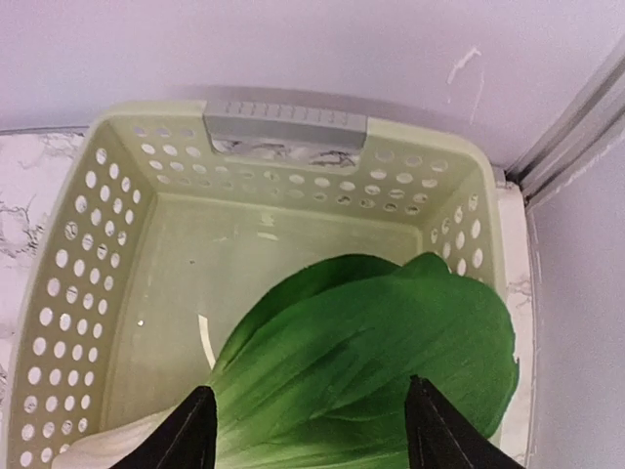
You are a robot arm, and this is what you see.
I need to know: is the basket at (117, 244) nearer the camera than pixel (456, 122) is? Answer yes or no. yes
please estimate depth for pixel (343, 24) approximately 0.168 metres
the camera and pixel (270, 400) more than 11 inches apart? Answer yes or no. no
